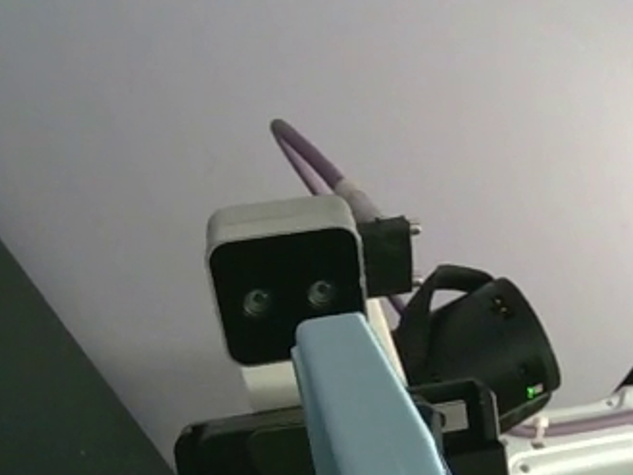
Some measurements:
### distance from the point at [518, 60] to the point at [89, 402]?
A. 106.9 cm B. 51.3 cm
B

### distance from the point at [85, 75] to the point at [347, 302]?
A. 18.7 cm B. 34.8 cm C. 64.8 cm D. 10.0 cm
C

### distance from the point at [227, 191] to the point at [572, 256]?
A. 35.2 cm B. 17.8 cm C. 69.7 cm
A

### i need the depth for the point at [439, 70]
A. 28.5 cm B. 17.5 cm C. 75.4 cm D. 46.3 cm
C

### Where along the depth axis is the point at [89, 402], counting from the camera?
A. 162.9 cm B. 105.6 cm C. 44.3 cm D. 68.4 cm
D

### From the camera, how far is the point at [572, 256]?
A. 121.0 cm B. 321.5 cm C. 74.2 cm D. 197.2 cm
C

